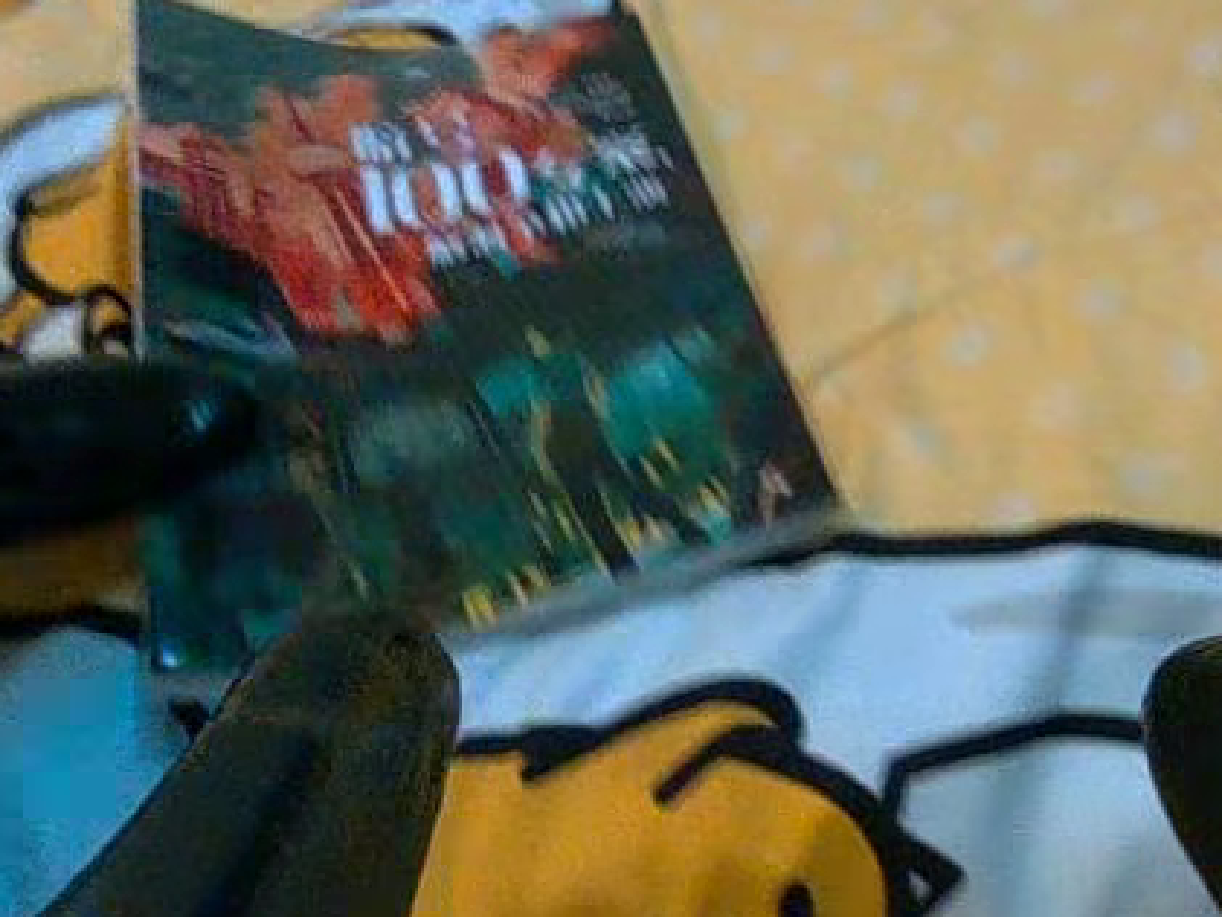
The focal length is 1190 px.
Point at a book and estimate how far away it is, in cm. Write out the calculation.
Position in the image: (460, 259)
Opposite edges: (137, 335), (758, 311)
Apparent span = sqrt((758 - 137)**2 + (335 - 311)**2) = 621 px
True span ~ 13.7 cm
Depth = focal length * true span / apparent span = 1190 * 13.7 / 621 = 26.3 cm
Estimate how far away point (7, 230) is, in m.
0.326
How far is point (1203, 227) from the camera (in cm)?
26.8
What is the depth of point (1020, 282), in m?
0.267
